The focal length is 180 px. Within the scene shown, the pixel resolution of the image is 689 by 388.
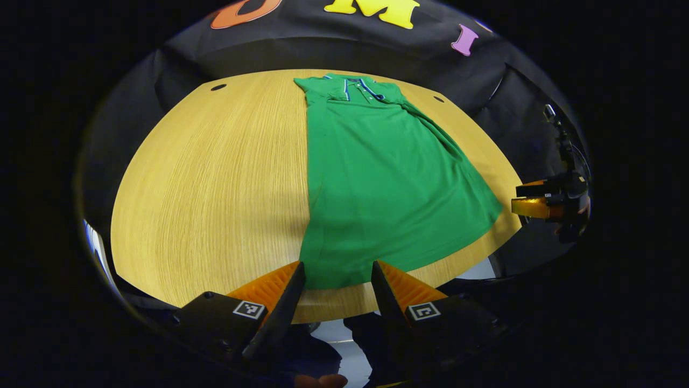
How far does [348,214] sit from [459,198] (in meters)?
0.175

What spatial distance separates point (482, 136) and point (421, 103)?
0.255 metres

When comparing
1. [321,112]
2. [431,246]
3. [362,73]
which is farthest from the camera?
[362,73]

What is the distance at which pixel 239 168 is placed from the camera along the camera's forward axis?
0.193m

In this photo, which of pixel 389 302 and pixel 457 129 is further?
pixel 457 129

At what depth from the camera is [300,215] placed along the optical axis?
0.585ft

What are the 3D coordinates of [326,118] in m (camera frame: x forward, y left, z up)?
(0.272, 0.029, 0.158)

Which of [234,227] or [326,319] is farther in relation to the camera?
[234,227]

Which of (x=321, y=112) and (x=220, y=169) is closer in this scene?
(x=220, y=169)

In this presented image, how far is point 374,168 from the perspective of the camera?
0.226m

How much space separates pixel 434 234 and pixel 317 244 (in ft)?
0.452

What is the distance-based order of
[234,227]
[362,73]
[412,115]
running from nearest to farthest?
[234,227] → [412,115] → [362,73]

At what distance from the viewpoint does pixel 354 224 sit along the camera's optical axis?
0.585 ft

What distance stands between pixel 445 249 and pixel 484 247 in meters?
0.094

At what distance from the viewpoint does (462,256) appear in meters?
0.177

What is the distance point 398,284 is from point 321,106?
34.3 cm

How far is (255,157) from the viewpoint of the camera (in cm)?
20.7

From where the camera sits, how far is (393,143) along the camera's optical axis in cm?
26.3

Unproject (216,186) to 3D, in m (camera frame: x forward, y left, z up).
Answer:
(0.174, 0.160, 0.017)

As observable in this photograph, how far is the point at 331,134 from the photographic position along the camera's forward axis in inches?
9.87

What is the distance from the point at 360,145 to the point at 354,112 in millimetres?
115

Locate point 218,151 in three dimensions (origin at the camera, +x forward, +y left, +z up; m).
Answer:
(0.201, 0.187, 0.080)

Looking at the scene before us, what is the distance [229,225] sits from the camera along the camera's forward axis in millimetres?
155
